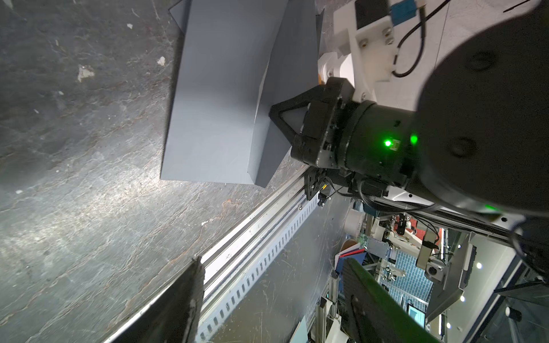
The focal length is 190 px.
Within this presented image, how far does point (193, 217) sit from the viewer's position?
214 millimetres

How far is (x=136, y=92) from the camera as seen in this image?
5.97 inches

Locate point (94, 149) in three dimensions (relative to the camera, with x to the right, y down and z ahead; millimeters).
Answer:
(-130, -10, 139)

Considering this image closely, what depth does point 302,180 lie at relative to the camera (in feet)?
1.33

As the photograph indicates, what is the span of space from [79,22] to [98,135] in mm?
67

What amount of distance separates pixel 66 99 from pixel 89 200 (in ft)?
0.22

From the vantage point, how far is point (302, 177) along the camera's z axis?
1.328 ft

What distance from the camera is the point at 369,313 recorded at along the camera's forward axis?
72 millimetres

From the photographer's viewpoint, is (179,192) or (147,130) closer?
(147,130)

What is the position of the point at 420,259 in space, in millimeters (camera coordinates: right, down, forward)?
(555, 337, 723)

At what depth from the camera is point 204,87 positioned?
196 millimetres

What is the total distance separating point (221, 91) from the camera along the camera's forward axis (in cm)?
21.2

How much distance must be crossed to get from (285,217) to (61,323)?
29.5cm

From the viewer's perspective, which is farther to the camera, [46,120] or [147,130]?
[147,130]

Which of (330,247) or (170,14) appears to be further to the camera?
(330,247)

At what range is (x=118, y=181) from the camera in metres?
0.15

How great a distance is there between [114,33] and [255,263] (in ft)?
1.04
